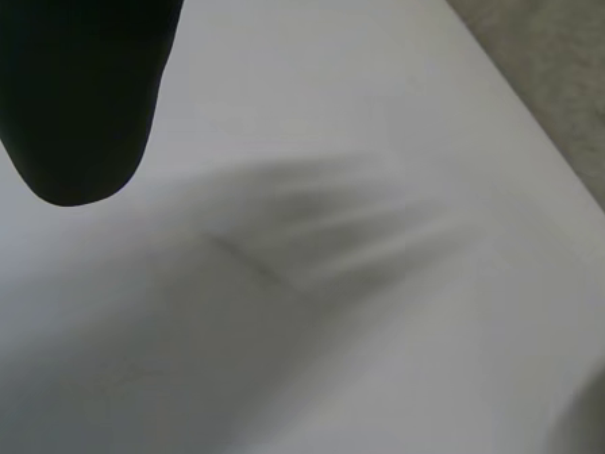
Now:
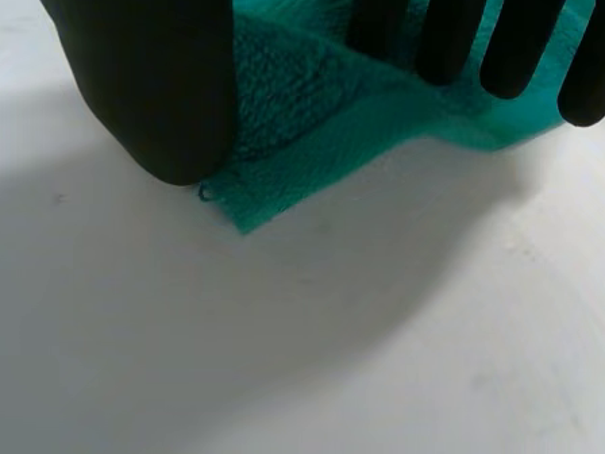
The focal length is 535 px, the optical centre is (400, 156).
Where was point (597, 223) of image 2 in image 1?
[339, 441]
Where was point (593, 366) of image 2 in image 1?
out of view
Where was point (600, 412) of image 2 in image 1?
out of view
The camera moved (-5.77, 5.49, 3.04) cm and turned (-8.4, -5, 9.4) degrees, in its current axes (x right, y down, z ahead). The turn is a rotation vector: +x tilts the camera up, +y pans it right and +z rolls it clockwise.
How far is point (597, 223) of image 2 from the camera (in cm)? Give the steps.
Match in image 1: (339, 441)
Lens distortion: small
Corrected for the turn = (339, 441) rotated by (8.4, 5, -9.4) degrees = (426, 349)
Parallax in x = 426 - 597 = -171 px
Pixels from centre = 426 - 400 = 26 px
Depth = (focal length · move right - pixels from centre · move ahead) / parallax = (535 · (-5.77) - 26 · 3.04) / (-171) = (-3086.95 - 79.04) / (-171) = -3165.99 / (-171) = 18.5 cm
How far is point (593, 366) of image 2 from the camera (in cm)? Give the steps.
Match in image 1: out of view, so can't triangulate
Depth by eye ≈ 13.9 cm
